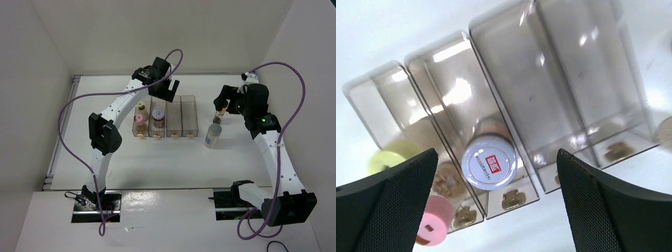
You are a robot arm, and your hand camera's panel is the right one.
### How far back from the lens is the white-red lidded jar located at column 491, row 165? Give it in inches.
Around 9 inches

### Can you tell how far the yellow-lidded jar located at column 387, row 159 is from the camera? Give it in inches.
Around 8 inches

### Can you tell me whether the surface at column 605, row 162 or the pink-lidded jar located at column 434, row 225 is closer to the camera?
The pink-lidded jar located at column 434, row 225

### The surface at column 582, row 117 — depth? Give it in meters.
Around 0.32 meters

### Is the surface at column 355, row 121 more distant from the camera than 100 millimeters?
Yes

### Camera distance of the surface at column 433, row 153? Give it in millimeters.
Around 139 millimeters

